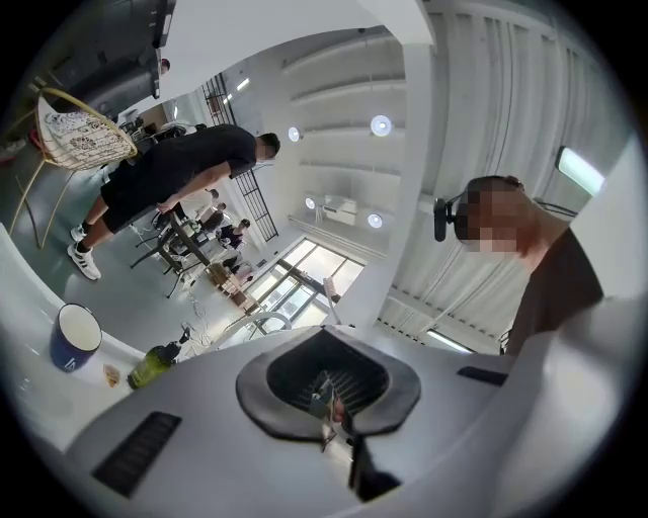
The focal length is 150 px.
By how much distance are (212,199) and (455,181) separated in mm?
4026

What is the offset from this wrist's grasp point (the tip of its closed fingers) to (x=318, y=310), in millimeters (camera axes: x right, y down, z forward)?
(-147, 1828, 4976)

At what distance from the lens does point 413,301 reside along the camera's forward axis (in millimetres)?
2529

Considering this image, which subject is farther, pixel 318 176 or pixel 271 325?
pixel 318 176

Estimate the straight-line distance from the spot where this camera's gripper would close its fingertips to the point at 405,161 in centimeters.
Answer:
156.0

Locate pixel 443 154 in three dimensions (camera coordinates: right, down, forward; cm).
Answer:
(113.3, -94.8, 104.6)

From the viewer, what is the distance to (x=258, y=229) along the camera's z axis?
245.85 inches

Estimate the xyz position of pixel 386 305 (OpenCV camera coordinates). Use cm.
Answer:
(150.4, 117.0, 336.2)

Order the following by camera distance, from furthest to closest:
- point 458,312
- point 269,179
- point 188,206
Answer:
1. point 269,179
2. point 188,206
3. point 458,312

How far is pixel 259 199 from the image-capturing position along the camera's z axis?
599.5 cm

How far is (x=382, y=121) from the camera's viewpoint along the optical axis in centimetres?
285.9

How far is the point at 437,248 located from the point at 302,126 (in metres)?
6.731

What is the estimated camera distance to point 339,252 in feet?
20.597

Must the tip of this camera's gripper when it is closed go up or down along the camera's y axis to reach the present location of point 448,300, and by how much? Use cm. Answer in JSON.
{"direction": "down", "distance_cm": 69.8}

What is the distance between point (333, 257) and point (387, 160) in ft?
13.616

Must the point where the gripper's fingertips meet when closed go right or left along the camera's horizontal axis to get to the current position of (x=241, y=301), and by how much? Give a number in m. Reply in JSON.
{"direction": "left", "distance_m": 3.087}

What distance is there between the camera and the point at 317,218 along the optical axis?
6.521m

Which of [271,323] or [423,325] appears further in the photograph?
[271,323]

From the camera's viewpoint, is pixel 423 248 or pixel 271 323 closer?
pixel 423 248

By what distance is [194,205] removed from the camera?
2535 millimetres

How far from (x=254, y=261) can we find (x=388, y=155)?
6.441 meters

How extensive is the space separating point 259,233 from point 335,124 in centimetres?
521.1

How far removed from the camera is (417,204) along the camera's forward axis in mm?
1385

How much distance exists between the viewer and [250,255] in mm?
6542

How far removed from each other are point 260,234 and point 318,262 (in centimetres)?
278.6

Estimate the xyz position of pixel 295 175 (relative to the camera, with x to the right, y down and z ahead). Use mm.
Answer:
(-1267, -3728, 6577)

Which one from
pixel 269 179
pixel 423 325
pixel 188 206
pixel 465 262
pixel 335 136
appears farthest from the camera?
pixel 269 179
